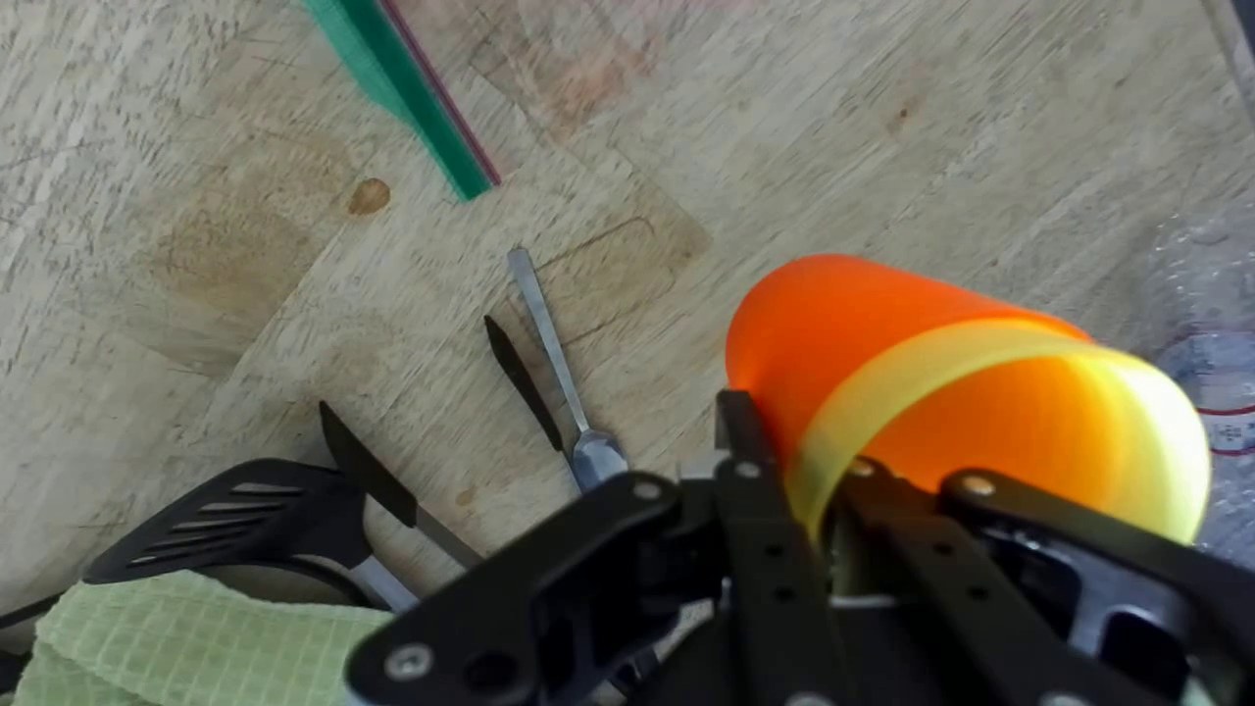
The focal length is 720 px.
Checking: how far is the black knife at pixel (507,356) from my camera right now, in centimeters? 33.3
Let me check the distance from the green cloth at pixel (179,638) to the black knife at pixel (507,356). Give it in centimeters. 20.1
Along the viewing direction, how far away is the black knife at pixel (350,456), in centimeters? 33.4
